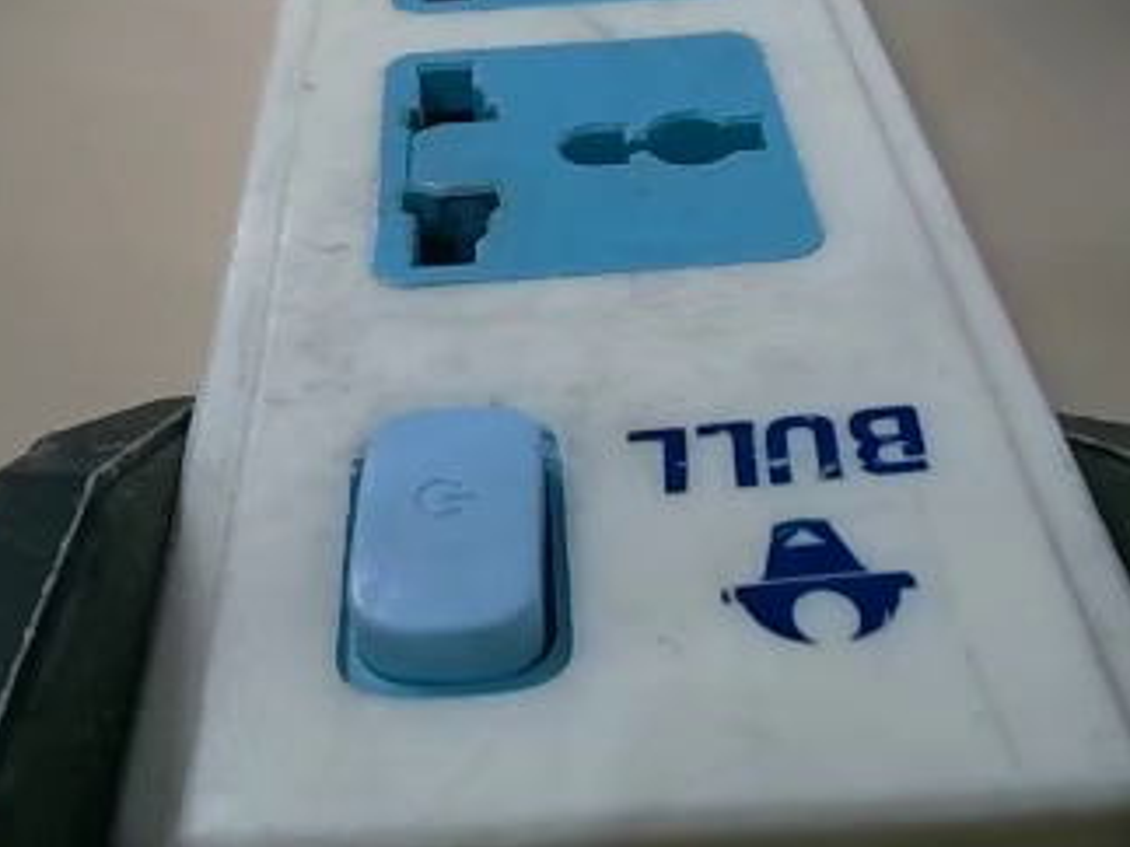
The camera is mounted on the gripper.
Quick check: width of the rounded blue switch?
0.010 m
